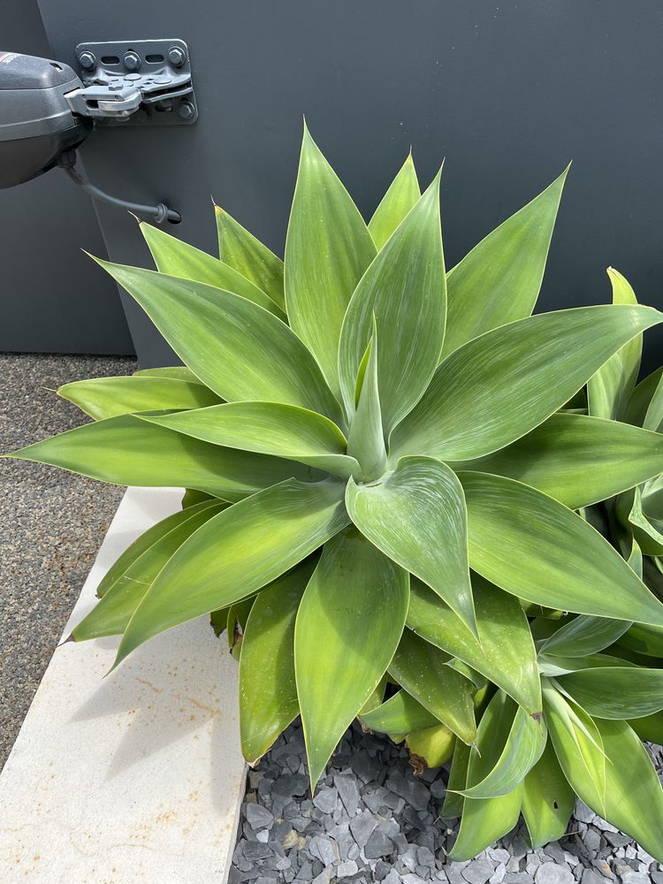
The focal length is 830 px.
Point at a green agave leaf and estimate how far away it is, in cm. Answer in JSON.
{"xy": [323, 259], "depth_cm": 92.3}
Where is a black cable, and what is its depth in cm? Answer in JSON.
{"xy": [114, 201], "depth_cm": 118.2}
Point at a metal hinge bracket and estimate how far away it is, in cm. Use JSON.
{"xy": [134, 83], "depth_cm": 109.5}
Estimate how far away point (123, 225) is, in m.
1.309
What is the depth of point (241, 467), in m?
0.901
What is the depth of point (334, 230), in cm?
92.0
